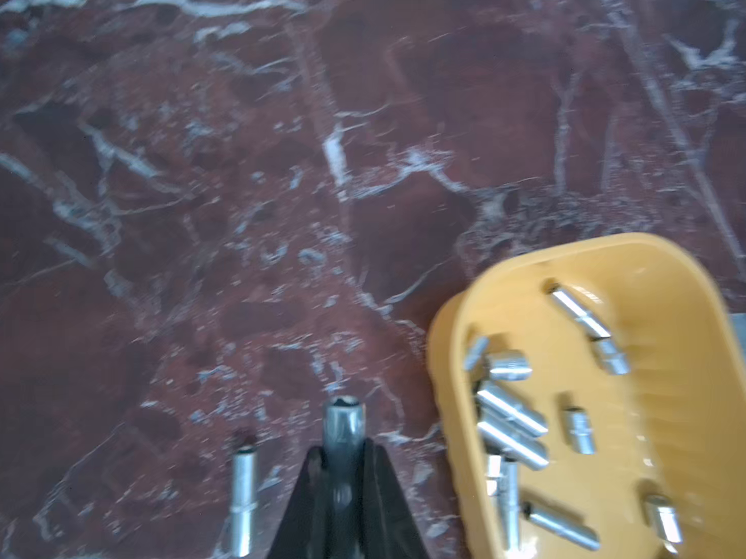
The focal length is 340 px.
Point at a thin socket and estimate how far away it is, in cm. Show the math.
Position in the image: (544, 518)
Endpoints: (523, 507), (599, 544)
Apparent size = sqrt((599 - 523)**2 + (544 - 507)**2) = 85 px
True size ~ 5.0 cm
Depth = focal length * true size / apparent size = 340 * 5.0 / 85 = 20.0 cm
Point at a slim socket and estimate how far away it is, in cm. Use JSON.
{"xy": [504, 437], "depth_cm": 20.9}
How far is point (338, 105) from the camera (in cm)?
24.9
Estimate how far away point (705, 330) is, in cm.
19.4
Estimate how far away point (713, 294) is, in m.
0.190
